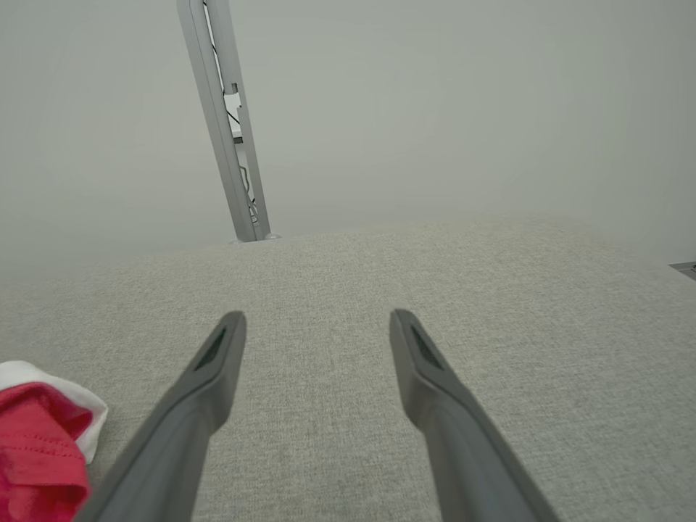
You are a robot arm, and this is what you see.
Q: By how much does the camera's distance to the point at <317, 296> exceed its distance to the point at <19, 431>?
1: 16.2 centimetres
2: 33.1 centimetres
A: 1
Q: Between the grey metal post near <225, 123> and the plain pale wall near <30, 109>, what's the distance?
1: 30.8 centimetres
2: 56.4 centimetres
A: 1
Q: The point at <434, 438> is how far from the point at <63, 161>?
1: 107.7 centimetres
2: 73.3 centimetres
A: 2
